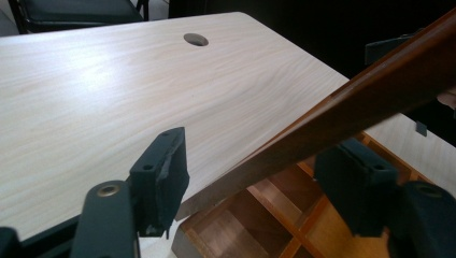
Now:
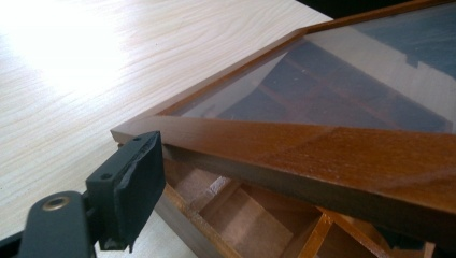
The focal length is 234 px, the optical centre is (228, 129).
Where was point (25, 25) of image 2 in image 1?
[74, 67]
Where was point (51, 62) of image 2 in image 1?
[97, 109]
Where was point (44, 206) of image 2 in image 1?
on the gripper
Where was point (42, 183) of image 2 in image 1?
hidden
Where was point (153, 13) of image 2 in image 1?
[189, 61]
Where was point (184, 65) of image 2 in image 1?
[219, 119]
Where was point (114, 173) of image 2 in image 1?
on the gripper
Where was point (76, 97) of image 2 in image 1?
[121, 148]
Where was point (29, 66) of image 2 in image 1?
[77, 111]
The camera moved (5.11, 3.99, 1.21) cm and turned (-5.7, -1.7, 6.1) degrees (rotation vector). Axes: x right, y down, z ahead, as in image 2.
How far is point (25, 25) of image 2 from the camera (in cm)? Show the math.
Same point in image 1: (74, 67)
Lens distortion: small
Without the rotation = (74, 67) rotated by (5.7, 1.7, -6.1) degrees = (73, 60)
Shift in x = 73 - 25 = 48 px
Pixels from centre = 73 - 228 = -155 px
Depth = (focal length * move right - pixels from centre * move ahead) / shift = (234 * 5.11 - (-155) * 1.21) / 48 = (1195.74 - (-187.55)) / 48 = 1383.29 / 48 = 28.8 cm
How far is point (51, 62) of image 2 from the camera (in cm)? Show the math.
Same point in image 1: (97, 109)
Lens distortion: small
Without the rotation = (97, 109) rotated by (5.7, 1.7, -6.1) degrees = (102, 100)
Shift in x = 102 - 51 = 51 px
Pixels from centre = 102 - 228 = -126 px
Depth = (focal length * move right - pixels from centre * move ahead) / shift = (234 * 5.11 - (-126) * 1.21) / 51 = (1195.74 - (-152.46)) / 51 = 1348.2 / 51 = 26.4 cm
